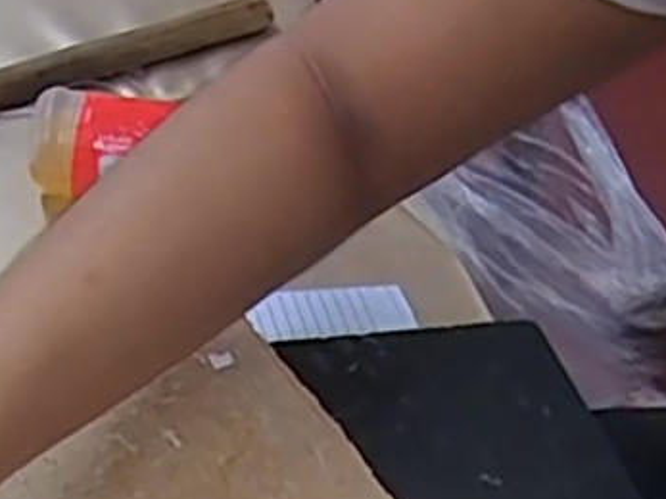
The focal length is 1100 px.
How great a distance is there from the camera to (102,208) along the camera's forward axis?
0.33 metres

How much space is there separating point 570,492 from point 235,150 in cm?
16.8

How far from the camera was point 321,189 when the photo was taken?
37.5cm

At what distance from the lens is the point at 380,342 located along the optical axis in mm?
438

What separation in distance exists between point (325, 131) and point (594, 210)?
1.105ft

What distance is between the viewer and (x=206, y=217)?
13.23 inches

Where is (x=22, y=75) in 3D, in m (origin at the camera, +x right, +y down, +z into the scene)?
(-0.162, -0.091, 0.556)

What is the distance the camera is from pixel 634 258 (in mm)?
619

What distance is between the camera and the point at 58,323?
0.29 m

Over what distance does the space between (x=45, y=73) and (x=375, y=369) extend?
255 mm

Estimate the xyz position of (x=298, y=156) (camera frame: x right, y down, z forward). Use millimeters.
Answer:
(-12, -31, 365)

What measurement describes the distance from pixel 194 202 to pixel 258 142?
34mm

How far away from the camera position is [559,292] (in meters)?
0.53

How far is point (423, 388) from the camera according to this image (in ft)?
1.40

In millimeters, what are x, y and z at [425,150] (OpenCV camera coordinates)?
(30, -33, 378)

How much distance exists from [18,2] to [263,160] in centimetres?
38.1

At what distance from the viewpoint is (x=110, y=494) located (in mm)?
361
